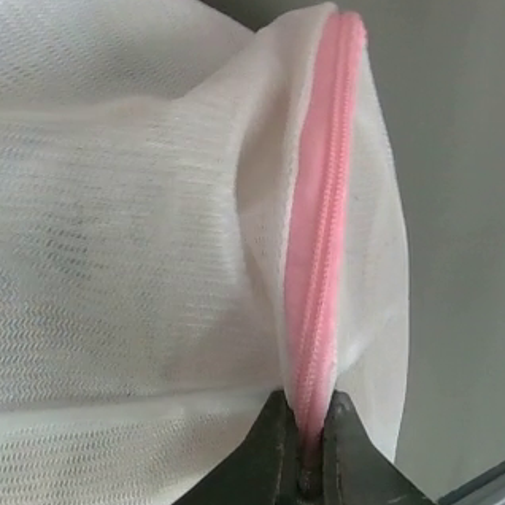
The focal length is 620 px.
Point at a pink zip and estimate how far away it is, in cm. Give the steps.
Location: (315, 258)
Opposite edges: (289, 239), (343, 243)
Span in the image = √((343 - 289)² + (243 - 239)²) = 54 px
Real span ≈ 1.1 cm
Depth = focal length × real span / span in the image = 620 × 1.1 / 54 = 12.6 cm
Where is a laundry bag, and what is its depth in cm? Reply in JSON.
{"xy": [96, 213], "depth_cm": 15.3}
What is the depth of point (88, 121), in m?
0.15
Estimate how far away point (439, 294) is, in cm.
32.8
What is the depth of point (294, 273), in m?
0.13
